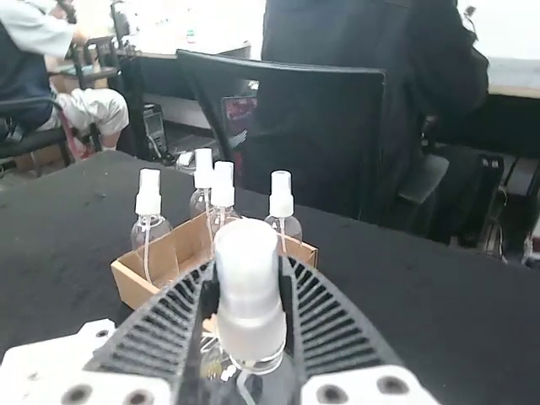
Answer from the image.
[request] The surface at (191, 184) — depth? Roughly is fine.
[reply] 60 centimeters.
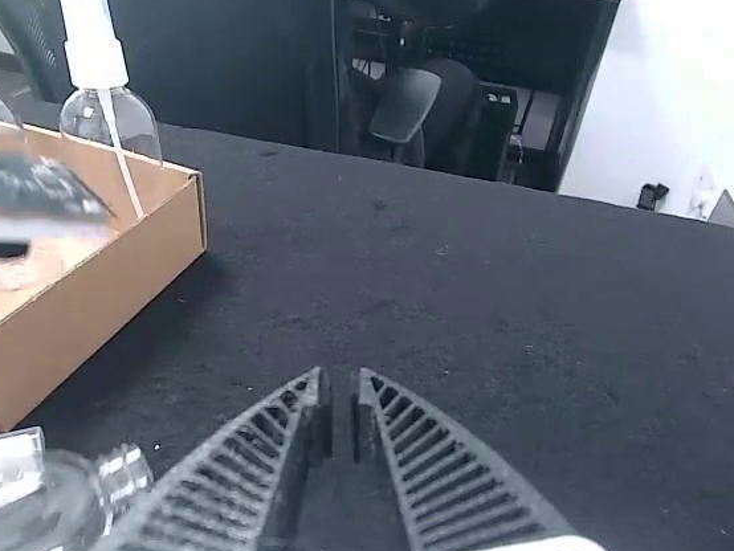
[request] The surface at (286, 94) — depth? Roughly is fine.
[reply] 60 centimeters.
